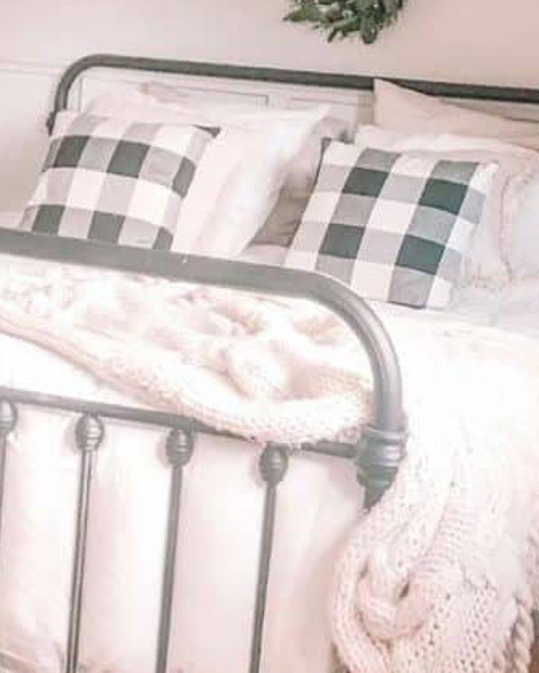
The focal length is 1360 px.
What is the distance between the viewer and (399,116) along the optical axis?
3452 millimetres

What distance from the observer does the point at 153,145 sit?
10.3 ft

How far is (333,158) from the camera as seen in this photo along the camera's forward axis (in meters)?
3.05

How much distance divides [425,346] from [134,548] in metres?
0.58

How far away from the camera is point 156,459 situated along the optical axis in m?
1.77

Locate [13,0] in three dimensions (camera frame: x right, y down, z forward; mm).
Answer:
(-764, -1002, 4047)

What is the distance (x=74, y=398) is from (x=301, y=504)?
1.08ft

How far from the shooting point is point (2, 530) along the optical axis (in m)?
1.83

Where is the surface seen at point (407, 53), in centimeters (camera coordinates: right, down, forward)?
(37, -76, 359)

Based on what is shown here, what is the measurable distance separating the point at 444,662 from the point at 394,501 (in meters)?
0.19

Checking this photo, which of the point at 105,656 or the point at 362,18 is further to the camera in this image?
the point at 362,18

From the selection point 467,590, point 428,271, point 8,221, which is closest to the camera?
point 467,590

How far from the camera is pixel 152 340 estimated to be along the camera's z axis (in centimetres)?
193

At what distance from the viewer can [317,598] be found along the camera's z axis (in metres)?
1.69

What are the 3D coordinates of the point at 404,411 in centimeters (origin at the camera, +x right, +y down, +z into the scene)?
(16, 9, 164)

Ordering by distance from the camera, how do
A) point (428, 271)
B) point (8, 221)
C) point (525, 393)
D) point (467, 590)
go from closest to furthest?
point (467, 590), point (525, 393), point (428, 271), point (8, 221)

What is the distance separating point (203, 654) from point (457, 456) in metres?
0.41

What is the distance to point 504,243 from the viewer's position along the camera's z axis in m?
3.02

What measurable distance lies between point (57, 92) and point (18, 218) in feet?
2.04

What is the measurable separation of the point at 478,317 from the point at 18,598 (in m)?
1.17

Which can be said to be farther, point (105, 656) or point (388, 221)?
point (388, 221)

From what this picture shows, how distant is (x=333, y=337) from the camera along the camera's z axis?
6.26 feet
